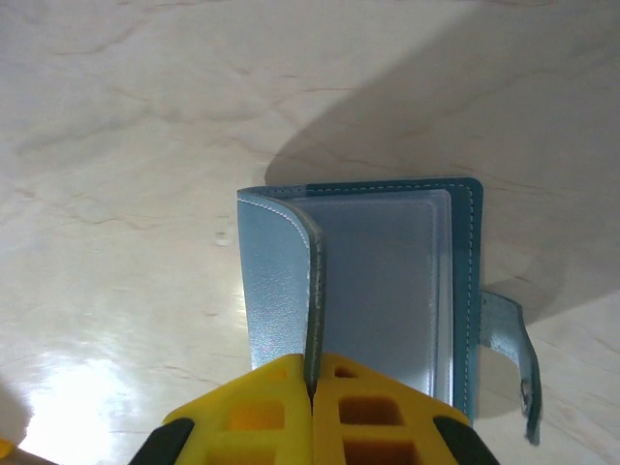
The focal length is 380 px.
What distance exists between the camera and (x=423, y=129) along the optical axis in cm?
12.3

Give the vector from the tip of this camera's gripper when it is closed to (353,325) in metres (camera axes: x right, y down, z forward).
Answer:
(0.016, -0.001, 0.050)

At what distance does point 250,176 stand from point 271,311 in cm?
5.0

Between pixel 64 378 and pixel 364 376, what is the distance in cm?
18.1

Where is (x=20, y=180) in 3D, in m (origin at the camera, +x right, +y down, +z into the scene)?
(-0.122, -0.023, 0.161)

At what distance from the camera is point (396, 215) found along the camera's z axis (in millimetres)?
132

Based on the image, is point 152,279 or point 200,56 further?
point 152,279

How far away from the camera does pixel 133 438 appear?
0.194 m

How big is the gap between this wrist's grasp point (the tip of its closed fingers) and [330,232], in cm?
5.8

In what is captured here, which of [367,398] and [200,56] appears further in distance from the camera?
[200,56]

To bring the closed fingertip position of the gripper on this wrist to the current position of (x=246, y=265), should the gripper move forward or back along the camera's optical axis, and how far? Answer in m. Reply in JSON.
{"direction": "forward", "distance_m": 0.049}

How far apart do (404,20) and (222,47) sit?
0.197 feet

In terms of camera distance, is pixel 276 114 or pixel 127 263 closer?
pixel 276 114

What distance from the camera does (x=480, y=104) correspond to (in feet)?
0.387

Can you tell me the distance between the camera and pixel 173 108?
138mm

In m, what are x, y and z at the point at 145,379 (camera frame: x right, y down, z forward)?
(-0.076, 0.069, 0.180)

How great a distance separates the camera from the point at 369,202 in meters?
0.133

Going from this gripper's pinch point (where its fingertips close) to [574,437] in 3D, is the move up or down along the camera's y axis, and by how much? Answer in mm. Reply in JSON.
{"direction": "down", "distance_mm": 43}

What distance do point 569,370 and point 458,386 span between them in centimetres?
3.9

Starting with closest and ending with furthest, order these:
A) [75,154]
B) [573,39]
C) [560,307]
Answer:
1. [573,39]
2. [560,307]
3. [75,154]

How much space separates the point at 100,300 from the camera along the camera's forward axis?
0.171 meters

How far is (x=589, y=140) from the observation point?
0.377ft

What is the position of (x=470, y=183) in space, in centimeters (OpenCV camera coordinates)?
(5.4, -1.7, 12.5)

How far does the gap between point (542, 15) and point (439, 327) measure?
0.103 metres

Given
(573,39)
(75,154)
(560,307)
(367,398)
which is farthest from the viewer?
(75,154)

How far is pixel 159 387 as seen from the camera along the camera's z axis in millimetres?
180
